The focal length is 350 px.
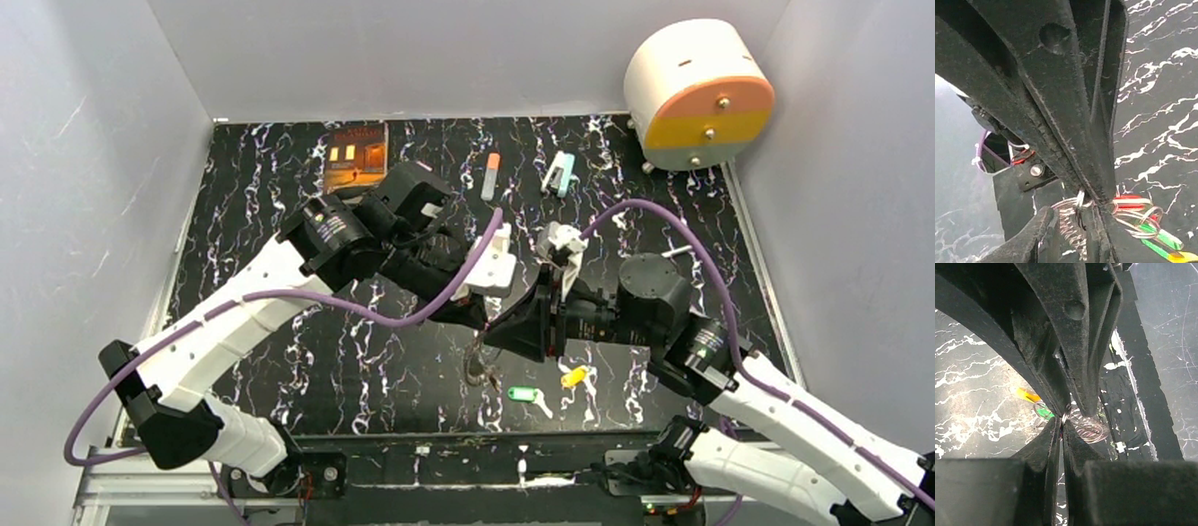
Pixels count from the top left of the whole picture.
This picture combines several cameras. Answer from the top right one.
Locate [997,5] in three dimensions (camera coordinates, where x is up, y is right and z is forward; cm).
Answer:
(2.8, -1.5, 8.2)

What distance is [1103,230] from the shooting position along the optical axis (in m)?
0.112

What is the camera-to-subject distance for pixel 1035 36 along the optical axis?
0.297 feet

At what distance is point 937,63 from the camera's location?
9.8 cm

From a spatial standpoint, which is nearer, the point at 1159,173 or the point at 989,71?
the point at 989,71

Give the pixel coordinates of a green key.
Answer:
(1161,239)

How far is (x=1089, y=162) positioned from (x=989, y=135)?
1.670 feet

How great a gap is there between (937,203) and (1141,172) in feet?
1.127

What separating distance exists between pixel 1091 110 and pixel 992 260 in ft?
0.208

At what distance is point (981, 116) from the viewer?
47.2cm

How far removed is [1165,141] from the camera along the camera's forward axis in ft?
1.516

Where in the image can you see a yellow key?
[1185, 259]

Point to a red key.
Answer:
(1132, 203)

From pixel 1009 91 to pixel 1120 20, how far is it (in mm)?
62

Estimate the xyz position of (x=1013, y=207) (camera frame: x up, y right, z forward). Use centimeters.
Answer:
(-11.1, -7.6, 50.7)

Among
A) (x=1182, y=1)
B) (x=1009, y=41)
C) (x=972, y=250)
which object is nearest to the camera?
(x=1009, y=41)

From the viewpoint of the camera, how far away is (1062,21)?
0.288ft

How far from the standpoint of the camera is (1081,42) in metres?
0.128

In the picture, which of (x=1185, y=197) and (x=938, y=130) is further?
(x=938, y=130)

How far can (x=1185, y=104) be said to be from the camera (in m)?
0.480
